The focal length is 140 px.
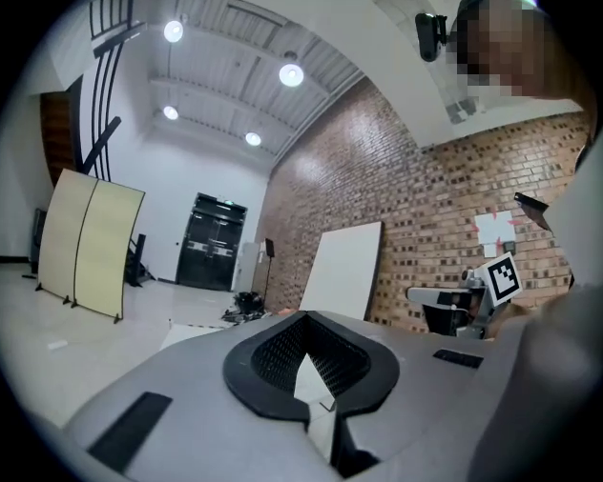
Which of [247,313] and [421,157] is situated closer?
[421,157]

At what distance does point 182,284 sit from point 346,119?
6.415 m

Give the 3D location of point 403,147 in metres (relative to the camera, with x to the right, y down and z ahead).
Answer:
(1.152, -1.072, 1.263)

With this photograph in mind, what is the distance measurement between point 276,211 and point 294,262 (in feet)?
6.625

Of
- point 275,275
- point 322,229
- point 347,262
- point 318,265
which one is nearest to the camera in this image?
point 347,262

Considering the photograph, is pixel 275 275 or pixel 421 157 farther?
pixel 275 275

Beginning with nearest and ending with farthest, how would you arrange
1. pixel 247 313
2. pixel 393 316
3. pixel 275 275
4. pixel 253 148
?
pixel 393 316
pixel 247 313
pixel 275 275
pixel 253 148

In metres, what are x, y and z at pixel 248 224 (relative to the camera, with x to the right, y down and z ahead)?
(-2.063, -0.652, 5.421)

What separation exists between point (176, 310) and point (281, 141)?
6415mm

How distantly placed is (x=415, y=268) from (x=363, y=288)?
0.474m

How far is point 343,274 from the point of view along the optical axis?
4.712ft

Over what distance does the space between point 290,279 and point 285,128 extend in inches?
198.51

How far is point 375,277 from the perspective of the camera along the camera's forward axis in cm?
116.3

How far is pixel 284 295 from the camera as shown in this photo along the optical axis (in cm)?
261.6

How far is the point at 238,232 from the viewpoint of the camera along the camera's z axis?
5211 mm

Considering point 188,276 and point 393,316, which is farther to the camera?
point 188,276

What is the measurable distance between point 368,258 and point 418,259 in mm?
437

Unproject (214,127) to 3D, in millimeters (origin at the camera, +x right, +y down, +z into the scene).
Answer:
(-3501, -4565, 4364)

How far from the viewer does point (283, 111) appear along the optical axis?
151.57 inches

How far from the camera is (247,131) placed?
15.518ft

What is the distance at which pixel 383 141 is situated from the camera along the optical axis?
1.513 meters

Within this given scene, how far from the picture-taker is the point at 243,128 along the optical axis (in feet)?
14.887

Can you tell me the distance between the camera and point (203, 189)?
4.496 m
